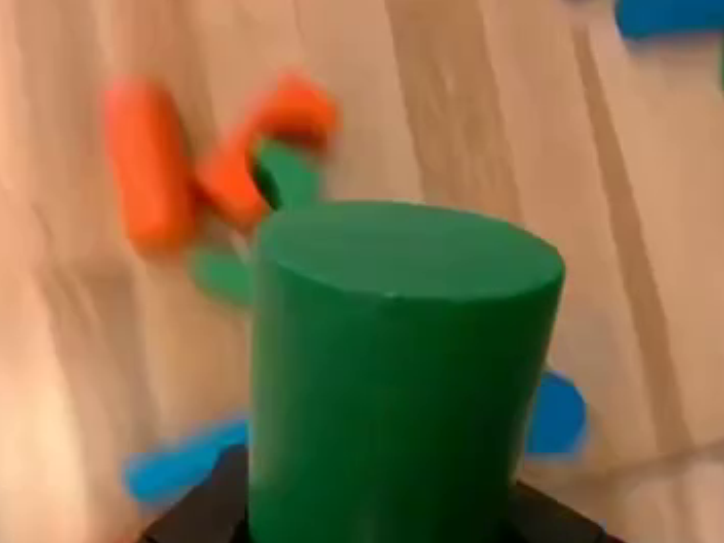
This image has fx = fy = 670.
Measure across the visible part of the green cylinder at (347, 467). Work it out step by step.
Real span ~ 2.8 cm
Opposite edges: (252, 465), (513, 471)
Span in pixels = sqrt((513 - 252)**2 + (471 - 465)**2) = 261 px
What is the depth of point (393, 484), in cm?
6.6
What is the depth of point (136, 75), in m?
0.290
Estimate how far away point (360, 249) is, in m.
0.069
